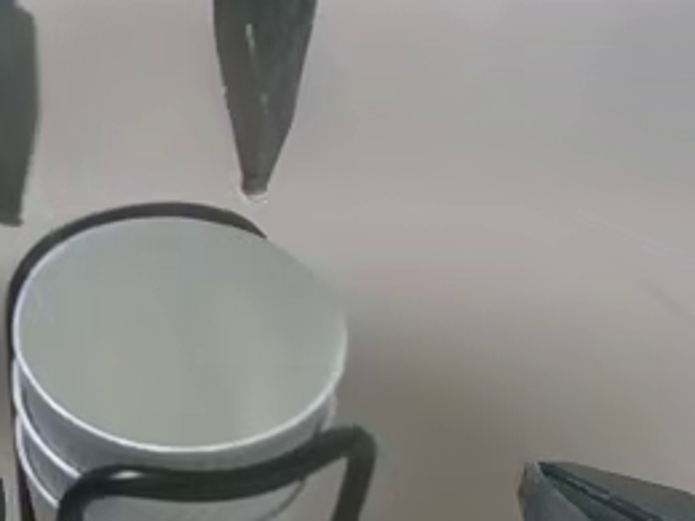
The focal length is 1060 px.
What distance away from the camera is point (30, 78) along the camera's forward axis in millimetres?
242

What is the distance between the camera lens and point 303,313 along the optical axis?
0.242 m

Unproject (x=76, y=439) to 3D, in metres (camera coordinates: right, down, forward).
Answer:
(-0.055, 0.036, 0.209)

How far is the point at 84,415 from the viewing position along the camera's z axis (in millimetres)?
209

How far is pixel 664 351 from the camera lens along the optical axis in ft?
1.486

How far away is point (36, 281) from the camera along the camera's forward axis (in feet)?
0.754

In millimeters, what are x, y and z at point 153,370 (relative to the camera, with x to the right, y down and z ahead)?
(-42, 24, 226)

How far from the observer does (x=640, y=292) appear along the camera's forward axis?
1.573ft

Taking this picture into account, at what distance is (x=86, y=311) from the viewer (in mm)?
230

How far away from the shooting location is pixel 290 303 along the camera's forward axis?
0.244 metres

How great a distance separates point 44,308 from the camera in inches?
8.90
